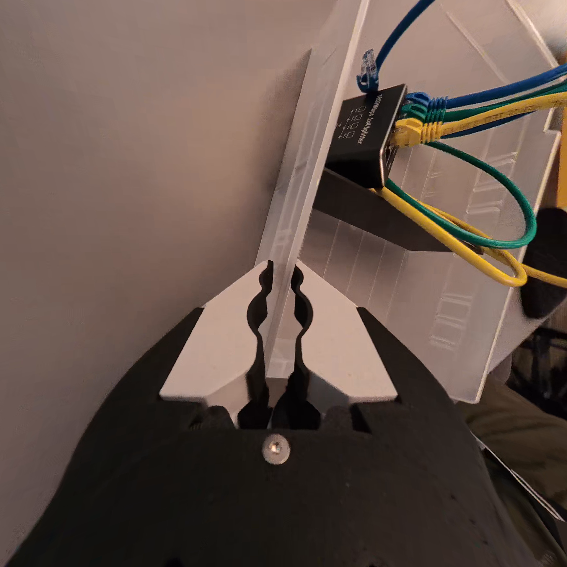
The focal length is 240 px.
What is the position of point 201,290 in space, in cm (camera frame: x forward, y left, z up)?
(20.2, 7.0, -0.6)

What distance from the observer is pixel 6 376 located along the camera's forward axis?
0.16 m

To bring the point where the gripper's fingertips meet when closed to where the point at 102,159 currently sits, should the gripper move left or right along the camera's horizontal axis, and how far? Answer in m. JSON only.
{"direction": "left", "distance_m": 0.125}

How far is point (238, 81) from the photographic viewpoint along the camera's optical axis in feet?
0.63

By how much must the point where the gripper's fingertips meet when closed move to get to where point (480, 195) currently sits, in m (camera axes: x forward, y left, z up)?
(0.133, -0.236, 0.092)

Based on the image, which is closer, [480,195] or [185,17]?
[185,17]

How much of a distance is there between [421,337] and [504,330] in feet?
0.82

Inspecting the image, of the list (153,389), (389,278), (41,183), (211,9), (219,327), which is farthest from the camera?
(389,278)

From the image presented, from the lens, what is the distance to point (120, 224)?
0.17m

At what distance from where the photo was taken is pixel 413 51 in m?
0.24

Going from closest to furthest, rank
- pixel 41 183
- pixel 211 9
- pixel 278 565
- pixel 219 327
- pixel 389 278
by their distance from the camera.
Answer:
1. pixel 278 565
2. pixel 219 327
3. pixel 41 183
4. pixel 211 9
5. pixel 389 278

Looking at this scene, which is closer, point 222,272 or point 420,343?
point 222,272

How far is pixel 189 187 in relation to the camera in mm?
188

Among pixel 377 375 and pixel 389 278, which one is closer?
pixel 377 375

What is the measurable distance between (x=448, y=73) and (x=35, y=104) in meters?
0.35

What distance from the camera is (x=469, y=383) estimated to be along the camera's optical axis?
24.1cm

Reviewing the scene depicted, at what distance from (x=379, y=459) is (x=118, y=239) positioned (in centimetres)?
20.1

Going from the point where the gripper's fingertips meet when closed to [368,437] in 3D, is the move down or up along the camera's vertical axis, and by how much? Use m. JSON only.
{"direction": "down", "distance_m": 0.048}

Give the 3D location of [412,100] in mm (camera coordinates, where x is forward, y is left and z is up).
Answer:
(148, -81, 114)

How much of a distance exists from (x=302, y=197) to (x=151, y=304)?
143 mm

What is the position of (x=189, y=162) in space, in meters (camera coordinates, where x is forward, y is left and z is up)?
(0.186, 0.074, 0.094)

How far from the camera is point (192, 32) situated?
0.17 meters

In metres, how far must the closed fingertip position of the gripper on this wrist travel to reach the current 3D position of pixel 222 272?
0.08

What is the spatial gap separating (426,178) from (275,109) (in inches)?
7.44

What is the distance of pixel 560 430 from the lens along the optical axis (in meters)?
0.40

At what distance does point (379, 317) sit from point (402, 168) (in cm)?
17.0

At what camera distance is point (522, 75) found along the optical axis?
234mm
